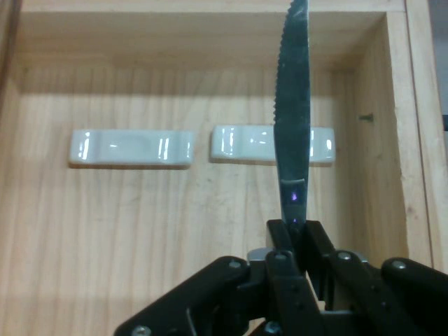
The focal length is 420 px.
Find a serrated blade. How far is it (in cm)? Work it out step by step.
Pixel: (292, 106)
Edges: (274, 112), (309, 112)
Size in pixels = 309 - 274 = 35 px
True size: about 1.4 cm
Distance = focal length * true size / size in pixels = 420 * 1.4 / 35 = 16.8 cm
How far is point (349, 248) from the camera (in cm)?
36.2
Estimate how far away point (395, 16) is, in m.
0.323
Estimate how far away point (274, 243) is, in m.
0.155
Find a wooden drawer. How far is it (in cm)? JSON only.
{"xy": [96, 241], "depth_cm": 36.8}
